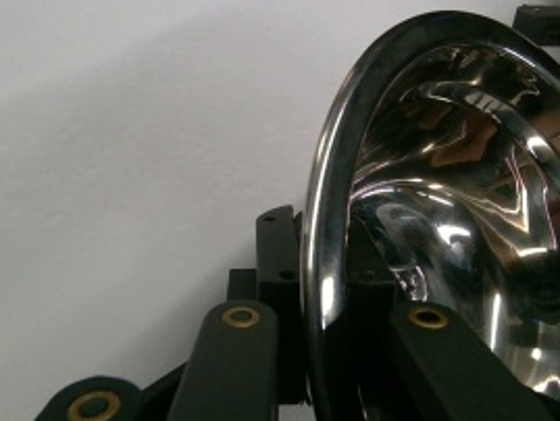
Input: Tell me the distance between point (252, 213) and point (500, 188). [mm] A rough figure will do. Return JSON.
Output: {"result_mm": 93}
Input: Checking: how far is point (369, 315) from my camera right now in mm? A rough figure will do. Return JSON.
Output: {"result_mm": 78}
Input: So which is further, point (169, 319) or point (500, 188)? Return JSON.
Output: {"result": "point (500, 188)"}
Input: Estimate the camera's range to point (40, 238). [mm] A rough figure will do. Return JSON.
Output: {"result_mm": 129}
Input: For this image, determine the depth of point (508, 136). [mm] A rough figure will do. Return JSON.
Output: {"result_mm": 166}
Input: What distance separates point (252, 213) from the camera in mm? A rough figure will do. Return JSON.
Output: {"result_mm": 168}
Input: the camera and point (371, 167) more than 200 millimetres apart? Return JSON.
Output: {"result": false}
